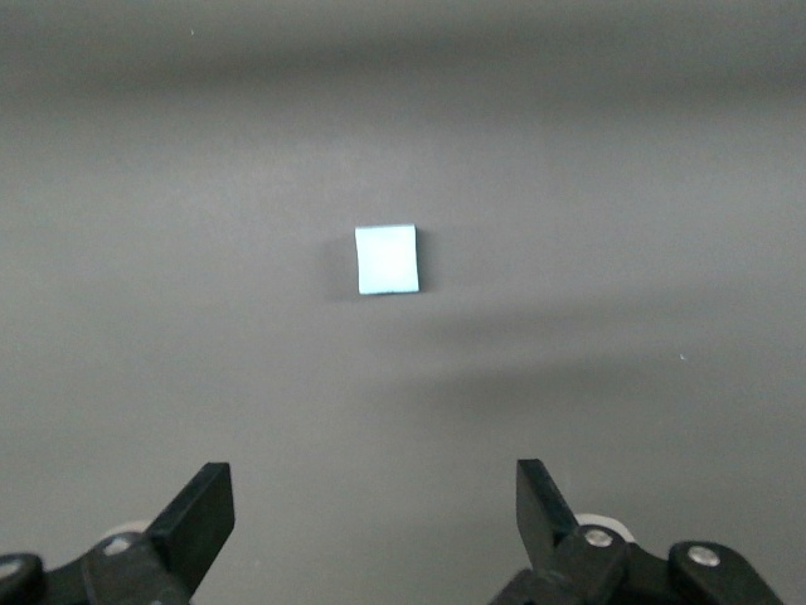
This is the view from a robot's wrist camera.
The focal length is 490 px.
Q: open gripper how much for the cube at (387,260)? A rough figure will do. Say it as you would aloud.
A: fifty-nine millimetres
